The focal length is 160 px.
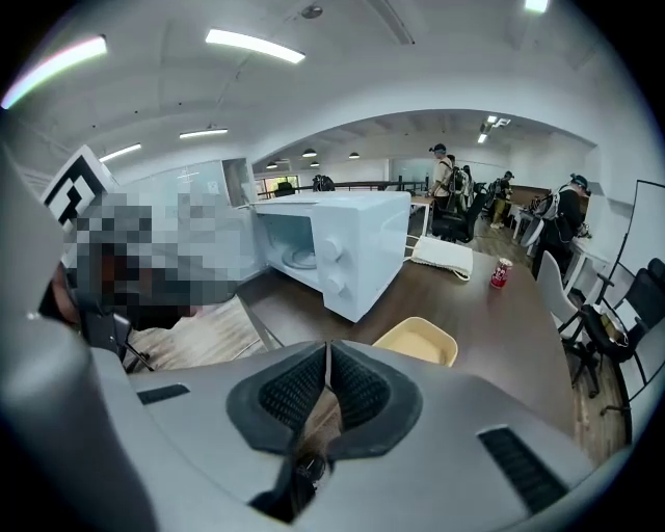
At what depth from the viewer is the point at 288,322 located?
359 millimetres

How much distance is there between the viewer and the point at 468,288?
1.289ft

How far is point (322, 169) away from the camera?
5.558m

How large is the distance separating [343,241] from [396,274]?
318mm

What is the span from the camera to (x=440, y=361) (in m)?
0.228

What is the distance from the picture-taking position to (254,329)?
4.020ft

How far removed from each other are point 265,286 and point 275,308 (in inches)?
4.87

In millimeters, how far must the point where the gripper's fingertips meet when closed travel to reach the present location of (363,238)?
170

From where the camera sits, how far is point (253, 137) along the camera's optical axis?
3879 millimetres

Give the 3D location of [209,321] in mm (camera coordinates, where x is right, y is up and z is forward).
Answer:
(-1239, -588, 1308)

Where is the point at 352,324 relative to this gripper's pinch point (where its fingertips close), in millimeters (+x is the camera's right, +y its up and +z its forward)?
(56, -85, 234)

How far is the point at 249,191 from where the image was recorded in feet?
15.542

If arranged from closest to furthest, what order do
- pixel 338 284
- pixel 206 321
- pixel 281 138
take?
pixel 338 284 → pixel 206 321 → pixel 281 138

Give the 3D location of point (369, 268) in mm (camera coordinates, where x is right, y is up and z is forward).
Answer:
(72, -9, 289)

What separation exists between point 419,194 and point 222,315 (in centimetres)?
360.6

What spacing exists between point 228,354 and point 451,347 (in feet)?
4.586

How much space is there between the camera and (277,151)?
3627 millimetres

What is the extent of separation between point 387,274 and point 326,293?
0.535 feet

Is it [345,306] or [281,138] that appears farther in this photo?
[281,138]

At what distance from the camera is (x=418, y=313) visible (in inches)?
13.60

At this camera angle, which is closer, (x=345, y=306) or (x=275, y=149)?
(x=345, y=306)

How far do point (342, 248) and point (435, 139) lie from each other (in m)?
5.723

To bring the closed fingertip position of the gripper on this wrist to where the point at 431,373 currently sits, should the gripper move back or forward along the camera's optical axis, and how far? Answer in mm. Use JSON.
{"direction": "back", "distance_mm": 53}

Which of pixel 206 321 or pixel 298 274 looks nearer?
pixel 298 274

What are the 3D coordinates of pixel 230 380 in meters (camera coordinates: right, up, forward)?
(-0.041, -0.047, 0.048)

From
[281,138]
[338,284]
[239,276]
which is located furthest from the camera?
[281,138]

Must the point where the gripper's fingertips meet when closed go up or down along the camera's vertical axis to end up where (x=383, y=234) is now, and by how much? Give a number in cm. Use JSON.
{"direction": "up", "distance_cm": 11.3}
